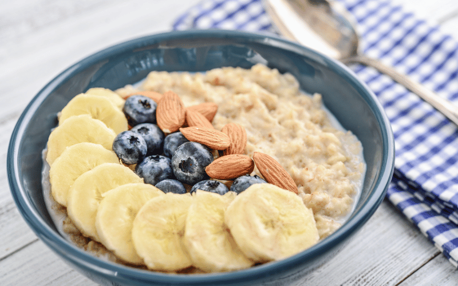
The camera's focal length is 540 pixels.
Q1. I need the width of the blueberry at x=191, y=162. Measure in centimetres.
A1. 1.6 cm

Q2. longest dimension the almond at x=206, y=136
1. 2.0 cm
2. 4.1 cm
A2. 1

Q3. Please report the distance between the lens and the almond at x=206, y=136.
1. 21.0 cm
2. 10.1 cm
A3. 1

